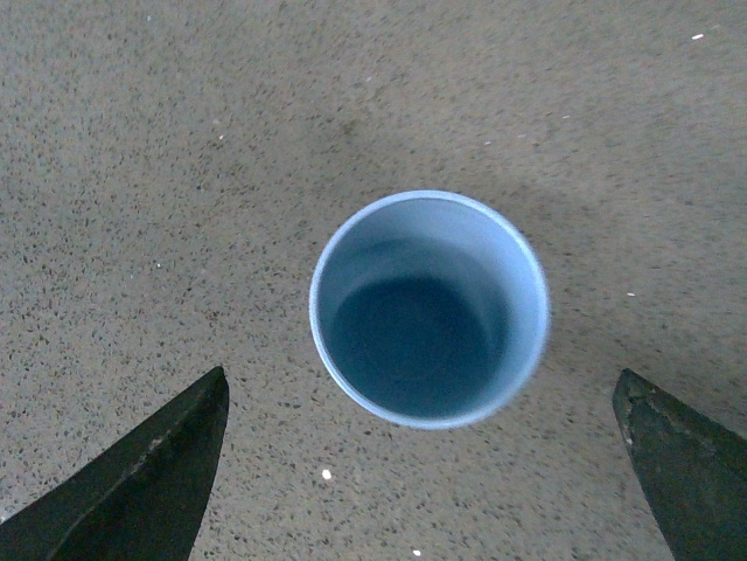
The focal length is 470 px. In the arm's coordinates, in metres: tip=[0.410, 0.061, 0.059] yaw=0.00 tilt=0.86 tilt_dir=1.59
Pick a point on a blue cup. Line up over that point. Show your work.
Blue cup: at (428, 300)
Spot straight below the gripper: (402, 403)
Gap right in the picture ≈ 0.021 m
Gap up in the picture ≈ 0.063 m
Picture right, in the arm's axes = (cos(yaw), sin(yaw)) = (cos(0.00), sin(0.00)) = (1.000, 0.000)
Picture up, in the arm's axes = (-sin(yaw), cos(yaw)) = (0.000, 1.000)
Move = gap right × picture right + gap up × picture up = 0.021 × (1.000, 0.000) + 0.063 × (0.000, 1.000) = (0.021, 0.063) m
New position = tip + move = (0.410, 0.061) + (0.021, 0.063) = (0.431, 0.124) m
Distance to move = √(0.021² + 0.063²) = 0.066 m
Lined up to begin with (within 0.02 m)? 0.066 ≥ 0.02, so no
